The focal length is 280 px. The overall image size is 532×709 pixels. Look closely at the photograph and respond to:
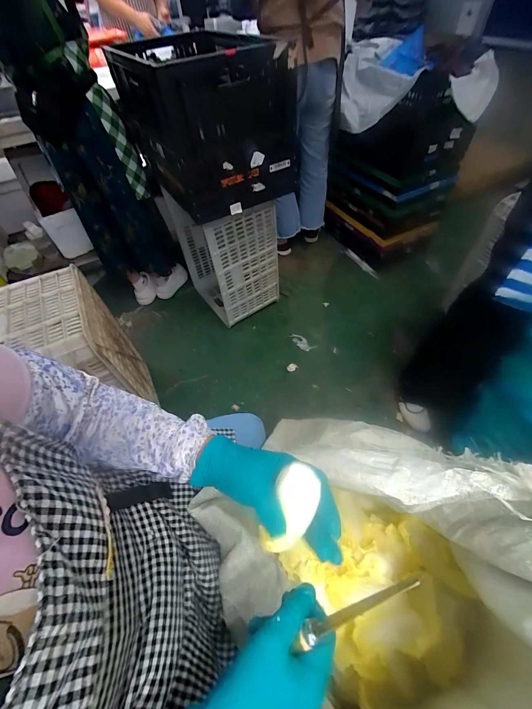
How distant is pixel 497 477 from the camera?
1.089ft

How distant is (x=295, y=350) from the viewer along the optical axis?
58.10 inches

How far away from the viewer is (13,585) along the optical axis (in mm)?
184

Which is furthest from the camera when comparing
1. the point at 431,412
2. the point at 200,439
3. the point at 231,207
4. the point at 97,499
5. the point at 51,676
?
the point at 431,412

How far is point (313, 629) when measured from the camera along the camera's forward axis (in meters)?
0.25

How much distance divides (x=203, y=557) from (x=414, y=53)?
2.34m

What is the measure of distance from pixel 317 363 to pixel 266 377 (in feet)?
0.85

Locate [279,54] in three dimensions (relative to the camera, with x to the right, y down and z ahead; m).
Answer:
(0.040, -0.912, 0.864)

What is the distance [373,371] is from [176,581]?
1170mm

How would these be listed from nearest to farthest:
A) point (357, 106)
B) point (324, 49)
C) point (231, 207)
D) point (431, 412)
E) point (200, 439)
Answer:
point (200, 439), point (231, 207), point (431, 412), point (324, 49), point (357, 106)

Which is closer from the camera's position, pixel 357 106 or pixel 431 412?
pixel 431 412

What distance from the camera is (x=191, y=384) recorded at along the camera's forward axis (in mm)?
1348

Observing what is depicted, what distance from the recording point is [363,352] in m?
1.40

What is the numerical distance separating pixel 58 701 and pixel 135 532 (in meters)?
0.20

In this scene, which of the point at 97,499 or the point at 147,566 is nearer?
the point at 97,499

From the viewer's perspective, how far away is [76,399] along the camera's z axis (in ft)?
1.03

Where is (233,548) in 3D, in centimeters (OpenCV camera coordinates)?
(-4.9, 29.1, 42.7)

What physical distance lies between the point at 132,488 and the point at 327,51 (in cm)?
205.9

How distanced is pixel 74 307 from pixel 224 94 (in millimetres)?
795

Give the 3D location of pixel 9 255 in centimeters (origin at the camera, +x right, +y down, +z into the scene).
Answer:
(-150.4, -58.3, 166.9)

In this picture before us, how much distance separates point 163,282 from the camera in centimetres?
178.1

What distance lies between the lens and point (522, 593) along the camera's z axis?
29.4 centimetres

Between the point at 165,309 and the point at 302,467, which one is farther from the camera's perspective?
the point at 165,309
